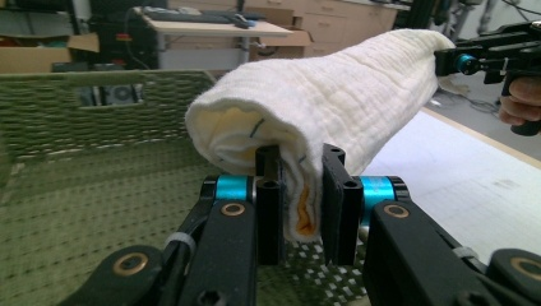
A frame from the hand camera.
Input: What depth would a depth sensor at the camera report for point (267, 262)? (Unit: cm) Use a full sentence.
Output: The depth of point (267, 262) is 8.0 cm.
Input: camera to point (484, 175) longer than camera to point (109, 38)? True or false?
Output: False.
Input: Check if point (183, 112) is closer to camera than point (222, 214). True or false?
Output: False.
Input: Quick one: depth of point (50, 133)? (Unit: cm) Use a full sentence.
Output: Point (50, 133) appears at a camera distance of 36.1 cm.
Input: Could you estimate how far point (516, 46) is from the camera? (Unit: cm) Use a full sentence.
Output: Seen from the camera, point (516, 46) lies at a depth of 25.1 cm.
